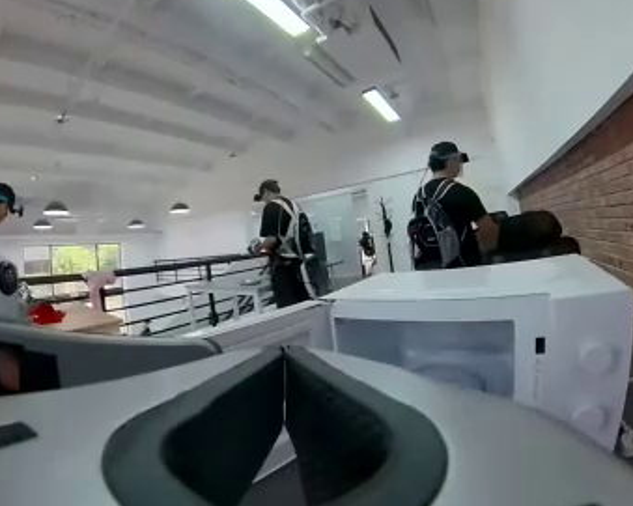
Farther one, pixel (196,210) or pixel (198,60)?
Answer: pixel (196,210)
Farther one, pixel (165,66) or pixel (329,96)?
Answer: pixel (329,96)
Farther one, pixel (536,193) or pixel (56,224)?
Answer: pixel (56,224)
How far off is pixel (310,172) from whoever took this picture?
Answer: 5.30 metres
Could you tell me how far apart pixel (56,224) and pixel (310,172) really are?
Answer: 5.26 metres
